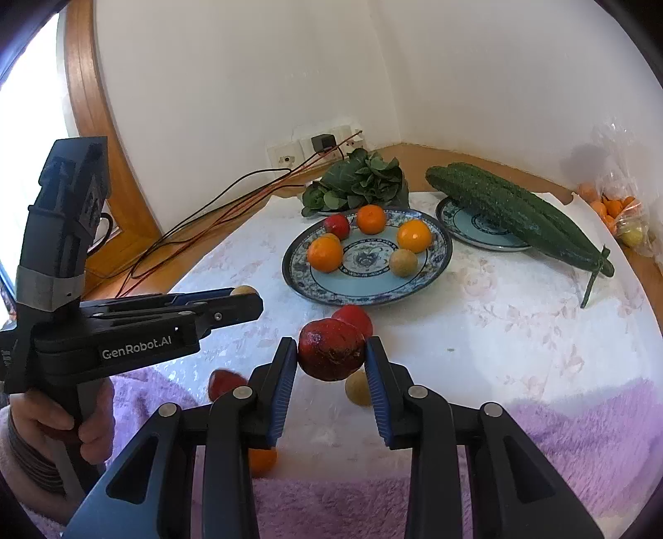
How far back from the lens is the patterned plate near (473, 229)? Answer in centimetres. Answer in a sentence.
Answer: Along the camera's viewing axis, the patterned plate near (473, 229) is 26.2 centimetres out.
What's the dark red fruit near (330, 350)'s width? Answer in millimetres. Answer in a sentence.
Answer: A grasp on the dark red fruit near (330, 350) requires a jaw opening of about 30 millimetres.
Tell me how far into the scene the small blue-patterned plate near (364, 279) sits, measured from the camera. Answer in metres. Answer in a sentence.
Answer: The range from the camera to the small blue-patterned plate near (364, 279) is 0.239 metres.
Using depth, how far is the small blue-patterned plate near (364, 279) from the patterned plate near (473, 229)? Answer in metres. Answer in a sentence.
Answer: The patterned plate near (473, 229) lies at a distance from the small blue-patterned plate near (364, 279) of about 0.148 metres.
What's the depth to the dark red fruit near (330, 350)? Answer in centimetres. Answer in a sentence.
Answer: From the viewpoint of this photo, the dark red fruit near (330, 350) is 10.9 centimetres away.
